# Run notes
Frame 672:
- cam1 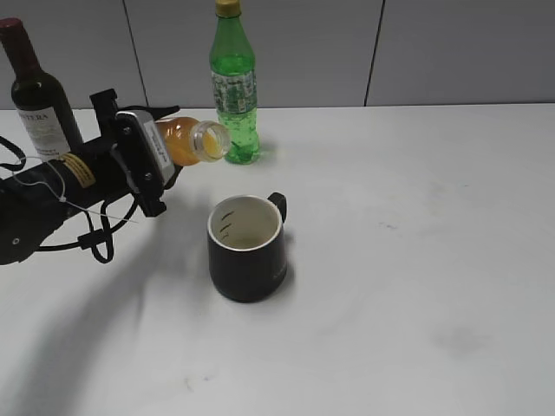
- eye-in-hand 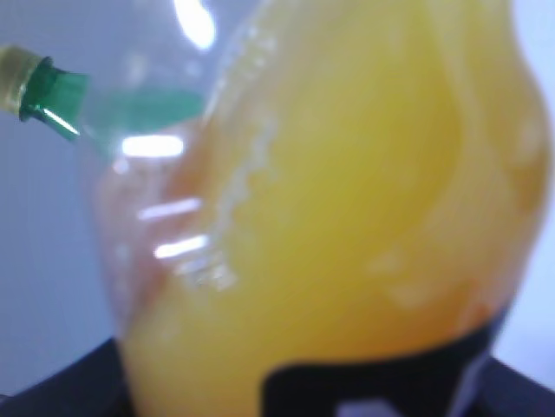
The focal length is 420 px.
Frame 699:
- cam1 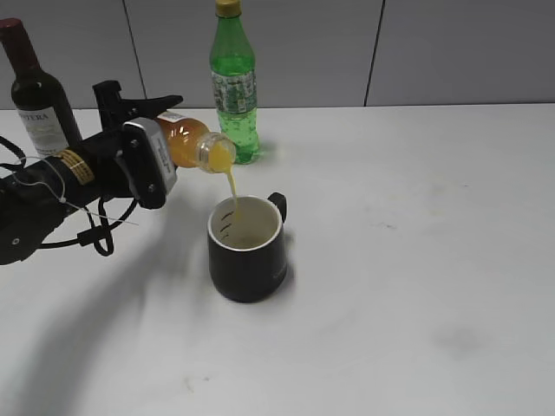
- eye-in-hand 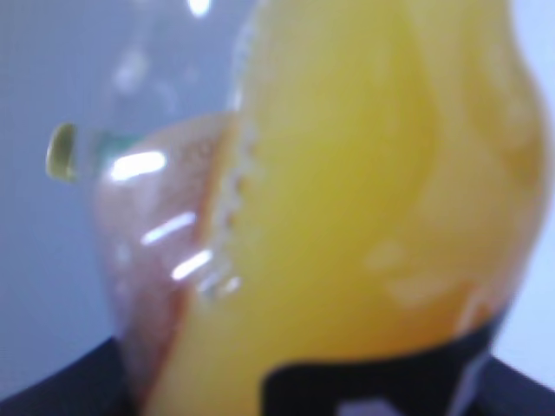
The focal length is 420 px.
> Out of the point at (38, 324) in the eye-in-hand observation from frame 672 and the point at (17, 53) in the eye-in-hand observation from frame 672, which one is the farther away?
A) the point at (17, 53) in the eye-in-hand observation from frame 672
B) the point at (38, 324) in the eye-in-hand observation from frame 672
B)
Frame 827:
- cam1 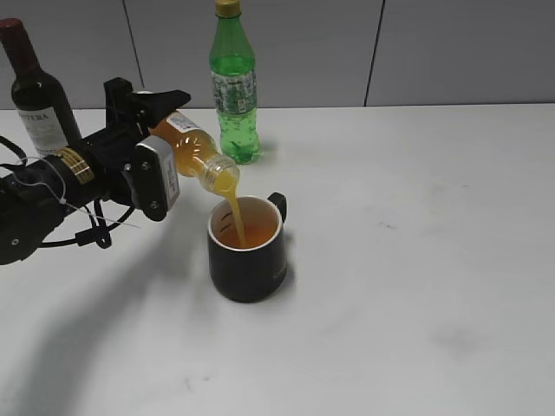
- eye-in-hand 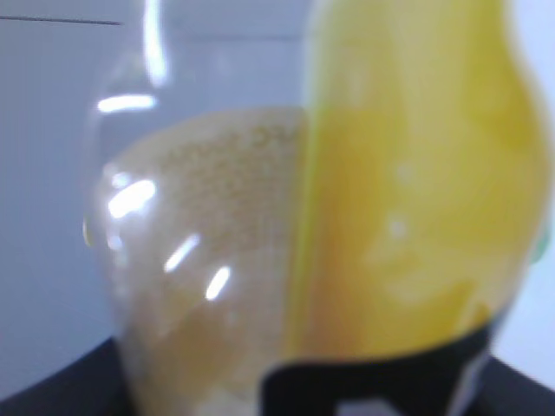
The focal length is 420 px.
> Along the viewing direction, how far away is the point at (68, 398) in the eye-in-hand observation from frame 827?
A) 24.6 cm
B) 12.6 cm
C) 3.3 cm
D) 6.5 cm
D)
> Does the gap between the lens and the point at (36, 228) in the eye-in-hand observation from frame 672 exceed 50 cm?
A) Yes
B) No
B)
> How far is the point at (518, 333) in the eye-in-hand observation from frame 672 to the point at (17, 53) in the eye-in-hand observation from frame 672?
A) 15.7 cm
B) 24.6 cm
B)
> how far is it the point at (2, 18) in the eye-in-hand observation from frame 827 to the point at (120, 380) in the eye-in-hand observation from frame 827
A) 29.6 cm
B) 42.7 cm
A)
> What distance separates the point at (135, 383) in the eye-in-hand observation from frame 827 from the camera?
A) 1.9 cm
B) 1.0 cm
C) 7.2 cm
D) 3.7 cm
C)
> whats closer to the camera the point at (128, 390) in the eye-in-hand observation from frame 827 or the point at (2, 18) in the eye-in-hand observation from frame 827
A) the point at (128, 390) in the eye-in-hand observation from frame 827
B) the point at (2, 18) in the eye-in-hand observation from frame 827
A)
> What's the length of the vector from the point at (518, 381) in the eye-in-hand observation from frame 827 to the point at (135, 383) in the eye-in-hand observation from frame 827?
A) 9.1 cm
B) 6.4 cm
B)
